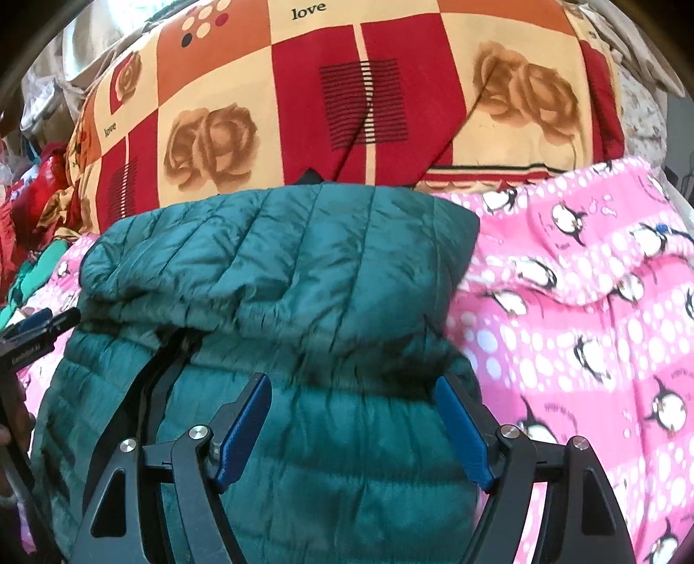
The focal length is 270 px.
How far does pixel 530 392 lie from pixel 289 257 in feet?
0.675

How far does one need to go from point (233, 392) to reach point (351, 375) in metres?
0.077

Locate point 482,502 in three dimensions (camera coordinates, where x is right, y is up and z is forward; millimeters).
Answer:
(77, -113, 110)

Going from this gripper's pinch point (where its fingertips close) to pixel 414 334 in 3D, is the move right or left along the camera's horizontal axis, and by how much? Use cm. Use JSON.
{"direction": "right", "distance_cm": 3.6}

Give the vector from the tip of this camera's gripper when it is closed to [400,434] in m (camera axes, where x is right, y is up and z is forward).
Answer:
(0.026, -0.032, 0.002)

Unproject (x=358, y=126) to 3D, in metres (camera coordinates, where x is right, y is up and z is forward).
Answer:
(0.012, 0.240, 0.296)

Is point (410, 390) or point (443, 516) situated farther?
point (410, 390)

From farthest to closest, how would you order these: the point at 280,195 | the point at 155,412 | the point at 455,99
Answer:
1. the point at 455,99
2. the point at 280,195
3. the point at 155,412

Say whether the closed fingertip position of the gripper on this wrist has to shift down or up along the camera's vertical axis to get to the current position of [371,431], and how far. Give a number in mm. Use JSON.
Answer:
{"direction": "down", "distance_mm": 30}

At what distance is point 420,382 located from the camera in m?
0.150

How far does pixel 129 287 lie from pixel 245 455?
191mm

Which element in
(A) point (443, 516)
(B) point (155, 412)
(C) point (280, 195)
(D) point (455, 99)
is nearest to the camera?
(A) point (443, 516)

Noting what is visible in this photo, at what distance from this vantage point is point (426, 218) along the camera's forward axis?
0.200 m

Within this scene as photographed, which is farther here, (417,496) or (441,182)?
(441,182)

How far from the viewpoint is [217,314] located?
16.4 centimetres

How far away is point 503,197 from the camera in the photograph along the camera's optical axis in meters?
0.271

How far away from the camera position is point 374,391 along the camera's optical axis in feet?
0.494

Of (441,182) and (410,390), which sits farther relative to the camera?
(441,182)

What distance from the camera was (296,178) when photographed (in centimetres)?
33.4

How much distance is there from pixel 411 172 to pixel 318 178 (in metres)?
0.120

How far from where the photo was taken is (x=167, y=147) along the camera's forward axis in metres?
0.336

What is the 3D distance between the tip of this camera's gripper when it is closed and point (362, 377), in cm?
2.8

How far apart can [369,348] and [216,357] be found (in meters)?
0.112

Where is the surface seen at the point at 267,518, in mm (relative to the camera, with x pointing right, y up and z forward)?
(-43, -110, 103)

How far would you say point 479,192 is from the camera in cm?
29.6

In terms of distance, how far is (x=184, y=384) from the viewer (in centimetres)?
15.9

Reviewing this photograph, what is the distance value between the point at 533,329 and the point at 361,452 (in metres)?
0.184
